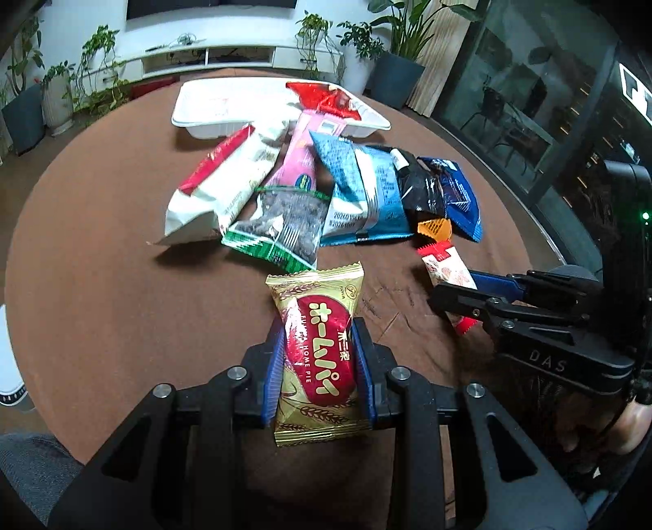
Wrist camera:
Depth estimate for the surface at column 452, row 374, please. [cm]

14.2 cm from the camera.

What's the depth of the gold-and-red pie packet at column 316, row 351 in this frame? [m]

About 0.107 m from the camera.

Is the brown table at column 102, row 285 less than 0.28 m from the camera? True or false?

true

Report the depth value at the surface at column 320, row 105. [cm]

It's about 30.5 cm away.

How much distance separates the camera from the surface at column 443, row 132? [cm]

It's 240.8 cm away.

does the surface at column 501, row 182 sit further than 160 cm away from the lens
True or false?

true

